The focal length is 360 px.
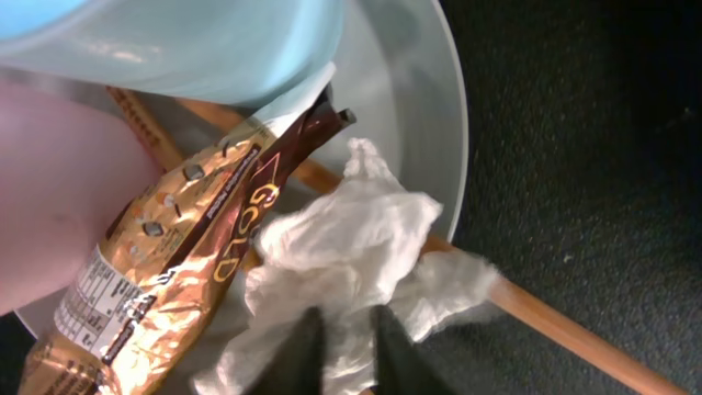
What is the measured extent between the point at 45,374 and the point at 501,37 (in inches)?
6.81

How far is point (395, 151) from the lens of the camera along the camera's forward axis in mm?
118

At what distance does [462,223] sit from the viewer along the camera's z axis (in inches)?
4.72

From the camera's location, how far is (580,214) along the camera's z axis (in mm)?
111

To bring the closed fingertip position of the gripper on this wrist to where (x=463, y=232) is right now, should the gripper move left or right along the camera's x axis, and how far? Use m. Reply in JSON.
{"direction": "right", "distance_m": 0.039}

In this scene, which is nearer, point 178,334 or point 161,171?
point 178,334

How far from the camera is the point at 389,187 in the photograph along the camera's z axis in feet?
0.333

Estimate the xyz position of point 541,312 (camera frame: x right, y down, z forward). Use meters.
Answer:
(0.050, 0.030, 0.093)

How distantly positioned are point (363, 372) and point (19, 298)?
0.089 m

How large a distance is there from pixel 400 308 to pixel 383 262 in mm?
15

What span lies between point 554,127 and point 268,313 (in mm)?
103

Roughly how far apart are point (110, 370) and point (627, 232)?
16.0 centimetres

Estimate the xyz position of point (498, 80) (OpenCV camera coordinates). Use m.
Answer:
(0.047, -0.038, 0.114)

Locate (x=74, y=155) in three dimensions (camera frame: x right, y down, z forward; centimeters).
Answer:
(-7.8, -1.2, 9.9)

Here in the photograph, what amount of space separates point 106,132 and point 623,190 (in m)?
0.164

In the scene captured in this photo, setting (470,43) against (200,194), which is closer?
(200,194)

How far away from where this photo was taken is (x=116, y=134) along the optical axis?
4.70 inches

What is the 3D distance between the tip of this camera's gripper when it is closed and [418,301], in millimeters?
20

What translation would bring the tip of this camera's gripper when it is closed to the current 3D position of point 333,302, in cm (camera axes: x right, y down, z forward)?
(-0.4, -0.6, -0.2)

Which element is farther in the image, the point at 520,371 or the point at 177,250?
the point at 520,371

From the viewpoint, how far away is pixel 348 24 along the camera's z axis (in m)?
0.117

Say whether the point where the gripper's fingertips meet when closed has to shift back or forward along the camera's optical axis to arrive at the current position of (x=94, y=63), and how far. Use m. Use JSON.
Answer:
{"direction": "back", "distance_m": 0.040}

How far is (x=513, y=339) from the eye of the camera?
0.388 ft

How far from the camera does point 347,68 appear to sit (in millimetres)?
119

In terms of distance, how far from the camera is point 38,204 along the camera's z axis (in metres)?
0.087
